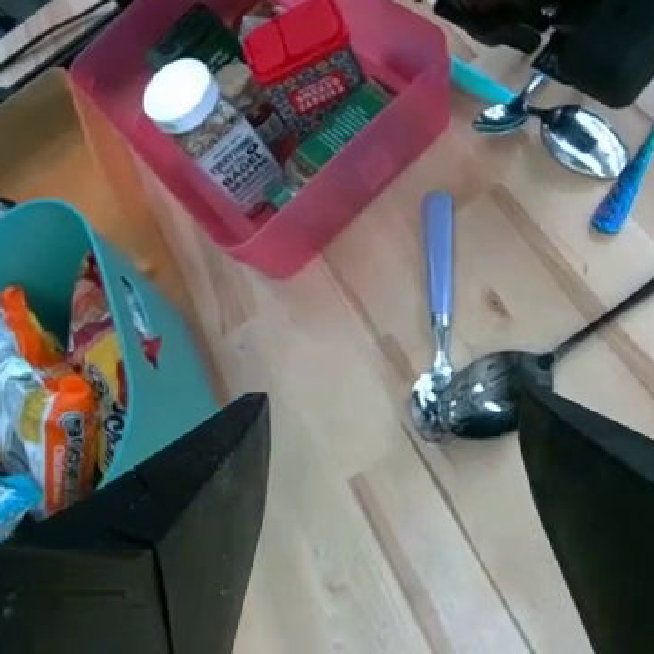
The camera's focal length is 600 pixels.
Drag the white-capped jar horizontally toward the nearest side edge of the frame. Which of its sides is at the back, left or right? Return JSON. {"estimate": "right"}
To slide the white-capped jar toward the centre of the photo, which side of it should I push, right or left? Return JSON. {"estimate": "left"}
